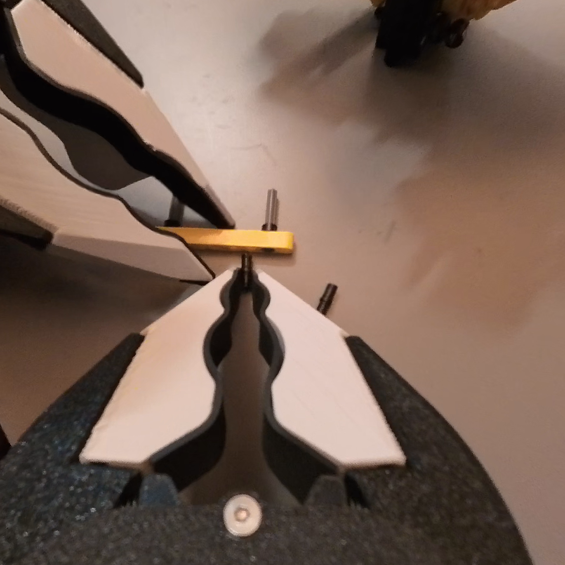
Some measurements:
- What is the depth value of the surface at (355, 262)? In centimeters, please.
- 16 centimeters.
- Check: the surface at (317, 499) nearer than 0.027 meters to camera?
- No.
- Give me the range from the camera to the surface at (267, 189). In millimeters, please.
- 170 millimeters.
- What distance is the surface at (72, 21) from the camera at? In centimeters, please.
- 11 centimeters.
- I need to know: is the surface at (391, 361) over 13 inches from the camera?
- No.
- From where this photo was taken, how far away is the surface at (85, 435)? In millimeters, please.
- 62 millimeters.
